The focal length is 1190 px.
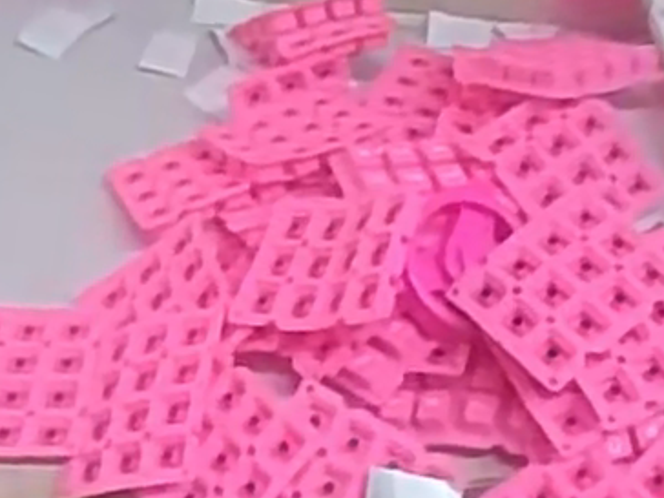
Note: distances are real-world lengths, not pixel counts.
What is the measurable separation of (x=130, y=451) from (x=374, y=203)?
10.8 centimetres

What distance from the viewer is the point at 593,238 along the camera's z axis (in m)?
0.371

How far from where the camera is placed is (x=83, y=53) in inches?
20.63

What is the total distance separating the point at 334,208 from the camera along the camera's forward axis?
40.3cm

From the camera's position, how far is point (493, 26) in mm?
540

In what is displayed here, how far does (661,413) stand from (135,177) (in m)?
0.216

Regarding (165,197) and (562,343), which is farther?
(165,197)

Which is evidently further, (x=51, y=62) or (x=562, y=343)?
(x=51, y=62)

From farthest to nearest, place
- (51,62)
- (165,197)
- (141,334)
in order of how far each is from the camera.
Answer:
(51,62) > (165,197) > (141,334)

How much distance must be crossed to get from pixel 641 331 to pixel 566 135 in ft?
0.281

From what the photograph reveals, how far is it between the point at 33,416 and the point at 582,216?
0.187 metres

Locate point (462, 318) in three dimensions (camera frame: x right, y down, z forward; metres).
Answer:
(0.041, 0.022, 0.376)

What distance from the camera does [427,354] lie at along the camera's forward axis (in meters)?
0.389

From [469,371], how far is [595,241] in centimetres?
5.9

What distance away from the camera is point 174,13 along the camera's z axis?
1.788 ft

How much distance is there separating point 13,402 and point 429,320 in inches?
5.36

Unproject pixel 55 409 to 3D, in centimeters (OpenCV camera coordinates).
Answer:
(-8.8, 5.1, 38.9)

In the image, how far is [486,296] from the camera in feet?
1.216

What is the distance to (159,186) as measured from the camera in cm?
45.5

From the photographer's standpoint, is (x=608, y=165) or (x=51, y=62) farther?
(x=51, y=62)

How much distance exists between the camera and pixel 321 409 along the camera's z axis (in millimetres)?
371

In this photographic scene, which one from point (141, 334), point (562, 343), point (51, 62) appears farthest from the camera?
point (51, 62)

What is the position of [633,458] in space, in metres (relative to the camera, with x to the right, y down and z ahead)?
(0.094, 0.066, 0.366)
